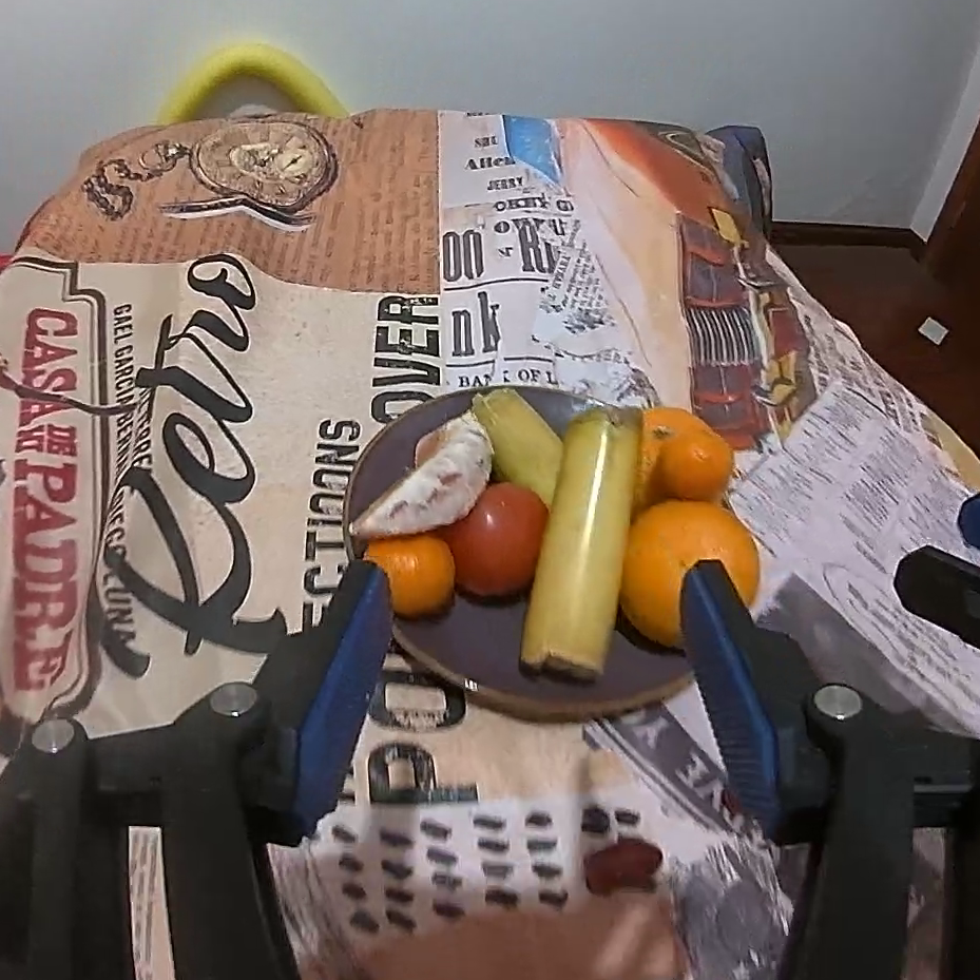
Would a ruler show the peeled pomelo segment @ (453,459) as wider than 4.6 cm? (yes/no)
No
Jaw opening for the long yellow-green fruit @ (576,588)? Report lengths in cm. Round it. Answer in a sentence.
The long yellow-green fruit @ (576,588) is roughly 3 cm across.
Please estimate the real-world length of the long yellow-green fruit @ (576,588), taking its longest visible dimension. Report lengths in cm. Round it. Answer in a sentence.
The real-world length of the long yellow-green fruit @ (576,588) comes to approximately 11 cm.
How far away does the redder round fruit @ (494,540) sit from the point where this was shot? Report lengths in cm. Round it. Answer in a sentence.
In camera coordinates, the redder round fruit @ (494,540) has a depth of 26 cm.
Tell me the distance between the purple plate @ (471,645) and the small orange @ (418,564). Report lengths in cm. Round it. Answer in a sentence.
The vector from the purple plate @ (471,645) to the small orange @ (418,564) has a length of 4 cm.
